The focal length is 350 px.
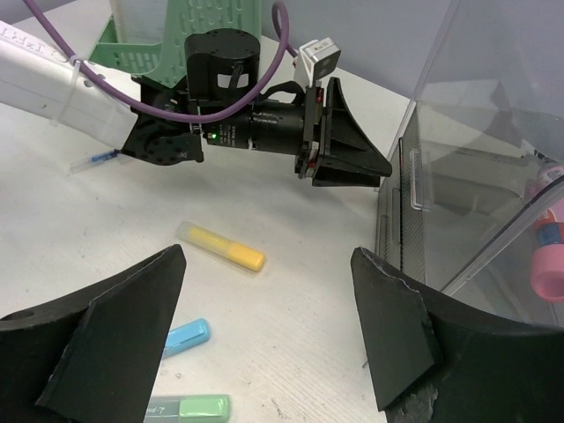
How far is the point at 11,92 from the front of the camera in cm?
28.4

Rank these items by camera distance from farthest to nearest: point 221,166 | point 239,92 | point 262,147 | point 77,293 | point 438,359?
point 221,166 > point 262,147 > point 239,92 > point 77,293 > point 438,359

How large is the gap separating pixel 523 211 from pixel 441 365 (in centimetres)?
11.6

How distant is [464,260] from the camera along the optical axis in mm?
199

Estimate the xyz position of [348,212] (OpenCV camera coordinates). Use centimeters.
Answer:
(9.1, -0.5, 47.3)

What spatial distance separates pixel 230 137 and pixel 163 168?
19.3 centimetres

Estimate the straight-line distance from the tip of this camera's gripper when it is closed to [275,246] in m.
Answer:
0.29

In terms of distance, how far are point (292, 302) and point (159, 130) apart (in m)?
0.23

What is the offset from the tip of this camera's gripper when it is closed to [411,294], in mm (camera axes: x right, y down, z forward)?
(40, 4, -59)

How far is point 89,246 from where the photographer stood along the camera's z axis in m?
0.42

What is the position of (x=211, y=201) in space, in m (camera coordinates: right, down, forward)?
(-0.098, -0.021, 0.474)

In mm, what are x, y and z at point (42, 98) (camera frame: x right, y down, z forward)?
(-206, -102, 293)

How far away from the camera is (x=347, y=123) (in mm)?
365

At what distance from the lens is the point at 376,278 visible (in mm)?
114

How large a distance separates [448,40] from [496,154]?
0.593 feet

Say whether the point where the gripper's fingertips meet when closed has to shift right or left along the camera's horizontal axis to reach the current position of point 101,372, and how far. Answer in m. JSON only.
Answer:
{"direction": "left", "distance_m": 0.037}

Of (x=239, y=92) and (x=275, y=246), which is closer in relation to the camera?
(x=239, y=92)

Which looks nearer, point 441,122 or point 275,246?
point 441,122

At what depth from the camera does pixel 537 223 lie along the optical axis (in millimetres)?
311

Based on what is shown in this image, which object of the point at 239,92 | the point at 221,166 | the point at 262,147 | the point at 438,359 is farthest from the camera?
the point at 221,166

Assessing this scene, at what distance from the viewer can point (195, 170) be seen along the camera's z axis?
505 mm

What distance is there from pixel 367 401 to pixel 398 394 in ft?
0.94

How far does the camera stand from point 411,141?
1.214 feet

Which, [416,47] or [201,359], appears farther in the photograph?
[416,47]

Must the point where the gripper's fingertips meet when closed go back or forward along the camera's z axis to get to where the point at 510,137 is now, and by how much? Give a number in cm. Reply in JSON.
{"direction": "forward", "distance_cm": 4.2}

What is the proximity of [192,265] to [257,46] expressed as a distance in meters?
0.25

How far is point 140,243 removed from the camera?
429 mm
